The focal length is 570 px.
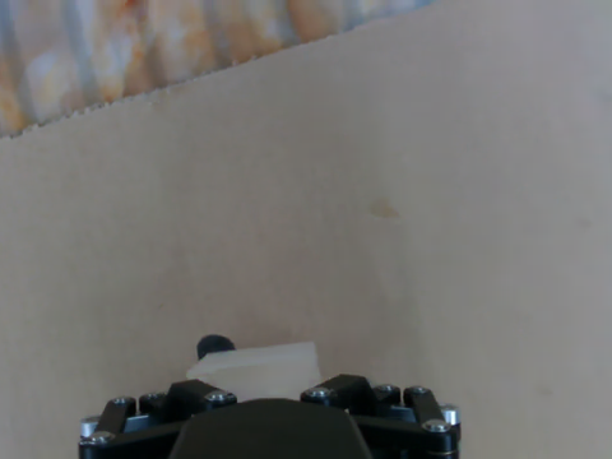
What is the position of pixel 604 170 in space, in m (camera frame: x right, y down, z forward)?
(0.166, -0.033, 0.332)

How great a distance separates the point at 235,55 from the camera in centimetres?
34.0

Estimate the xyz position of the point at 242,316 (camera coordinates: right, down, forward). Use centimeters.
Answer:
(-3.6, 5.0, 32.4)

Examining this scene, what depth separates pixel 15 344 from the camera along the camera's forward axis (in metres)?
0.322

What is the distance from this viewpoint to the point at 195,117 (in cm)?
33.2

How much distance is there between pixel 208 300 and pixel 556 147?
21.3cm

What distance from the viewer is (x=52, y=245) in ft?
1.068

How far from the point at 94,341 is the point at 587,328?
27.5 centimetres

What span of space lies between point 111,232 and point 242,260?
0.255 ft

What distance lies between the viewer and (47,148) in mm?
330

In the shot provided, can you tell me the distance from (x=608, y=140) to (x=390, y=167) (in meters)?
0.121

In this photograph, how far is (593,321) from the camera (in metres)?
0.327

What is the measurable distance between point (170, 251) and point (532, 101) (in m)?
0.222

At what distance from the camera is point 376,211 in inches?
12.95

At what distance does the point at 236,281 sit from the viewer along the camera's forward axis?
1.068ft

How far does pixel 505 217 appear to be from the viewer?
330 mm

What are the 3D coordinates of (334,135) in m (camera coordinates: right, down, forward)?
(0.016, -0.054, 0.332)

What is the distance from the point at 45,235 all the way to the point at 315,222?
6.15 inches
